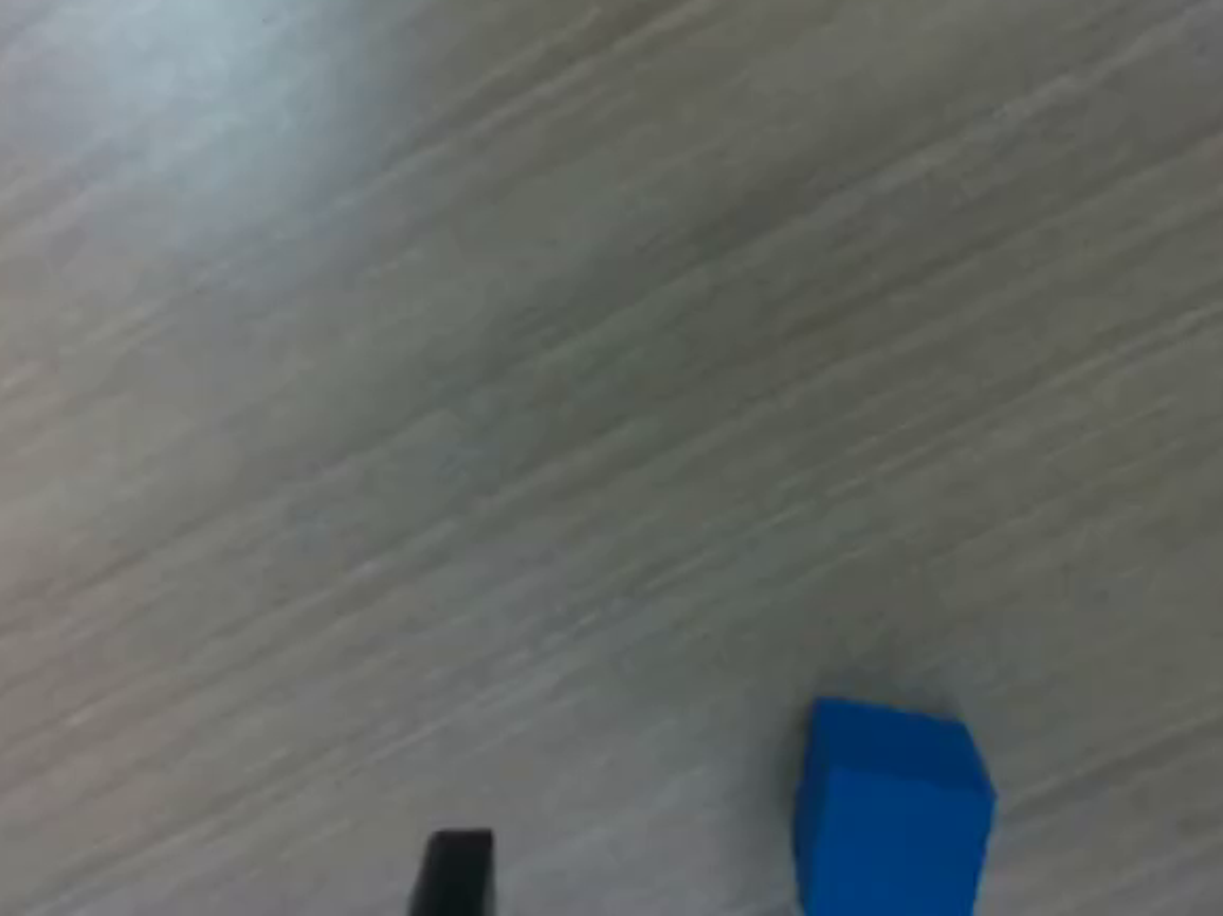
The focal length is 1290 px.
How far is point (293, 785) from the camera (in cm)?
22.6
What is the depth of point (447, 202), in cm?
20.4
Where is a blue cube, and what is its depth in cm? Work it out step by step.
Position in the image: (893, 811)
Edges: (798, 804), (989, 831)
Apparent span = √((989 − 798)² + (831 − 804)²) = 193 px
True span ≈ 3.0 cm
Distance = focal length × true span ÷ apparent span = 1290 × 3.0 ÷ 193 = 20.1 cm
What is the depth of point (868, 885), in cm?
19.8
